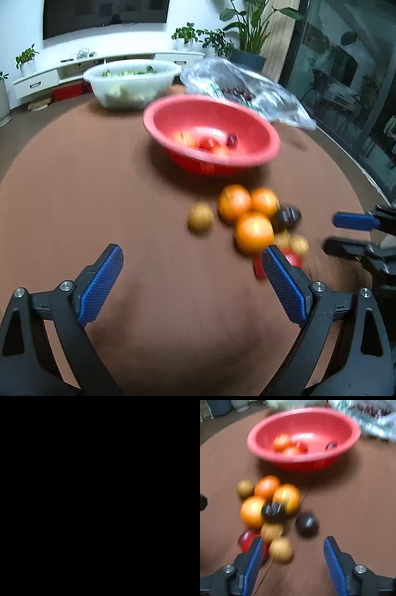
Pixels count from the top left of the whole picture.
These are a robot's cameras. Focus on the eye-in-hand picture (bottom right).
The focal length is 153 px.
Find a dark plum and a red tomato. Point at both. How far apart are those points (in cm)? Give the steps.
Dark plum: pixel (307, 524), depth: about 16.9 cm
Red tomato: pixel (247, 538), depth: about 17.3 cm
Difference across the image: about 7.3 cm
Depth difference = 17.3 - 16.9 = 0.4 cm
Straight-line distance = sqrt(difference across the image^2 + depth difference^2) = sqrt(7.3^2 + 0.4^2) = 7.3 cm
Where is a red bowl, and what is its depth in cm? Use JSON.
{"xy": [299, 464], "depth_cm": 20.4}
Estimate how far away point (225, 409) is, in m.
2.016
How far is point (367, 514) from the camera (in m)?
0.189
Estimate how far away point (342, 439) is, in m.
0.263
